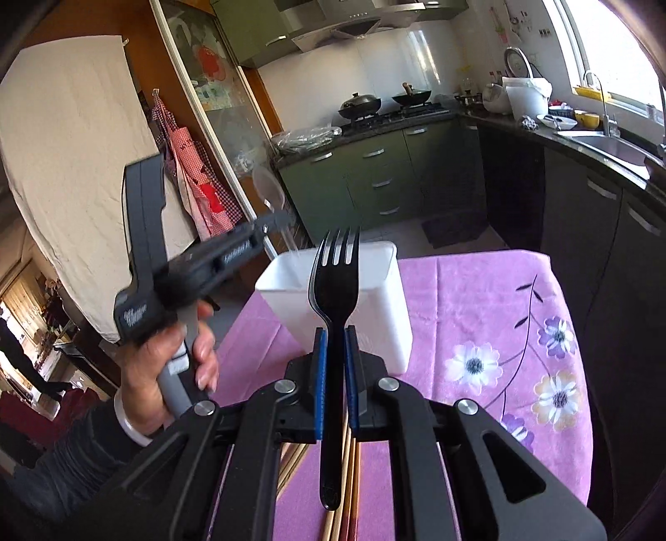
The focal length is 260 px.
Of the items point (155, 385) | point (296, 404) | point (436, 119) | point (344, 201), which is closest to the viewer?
point (296, 404)

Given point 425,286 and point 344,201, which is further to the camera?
point 344,201

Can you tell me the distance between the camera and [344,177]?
165.4 centimetres

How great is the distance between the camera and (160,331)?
0.136m

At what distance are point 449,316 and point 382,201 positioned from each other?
153.7 centimetres

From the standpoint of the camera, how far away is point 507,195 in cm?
105.8

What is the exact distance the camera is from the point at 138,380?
129 millimetres

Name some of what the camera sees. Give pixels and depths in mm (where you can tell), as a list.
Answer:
- pink flowered cloth [478, 316]: 309 mm
- white tub [374, 299]: 207 mm
- black fork [335, 270]: 145 mm
- clear spoon [270, 191]

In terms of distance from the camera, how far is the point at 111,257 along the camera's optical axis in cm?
71.3

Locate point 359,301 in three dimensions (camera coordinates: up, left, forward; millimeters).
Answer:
(-23, -24, 214)

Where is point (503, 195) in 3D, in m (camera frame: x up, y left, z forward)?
(0.423, -0.925, 1.102)

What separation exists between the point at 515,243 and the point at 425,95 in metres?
1.169

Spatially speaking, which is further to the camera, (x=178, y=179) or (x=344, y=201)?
(x=344, y=201)

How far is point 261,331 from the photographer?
452mm

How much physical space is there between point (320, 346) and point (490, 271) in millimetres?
369

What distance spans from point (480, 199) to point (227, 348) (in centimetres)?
168.5

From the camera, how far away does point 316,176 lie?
1.662 m

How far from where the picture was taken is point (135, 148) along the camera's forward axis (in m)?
0.844
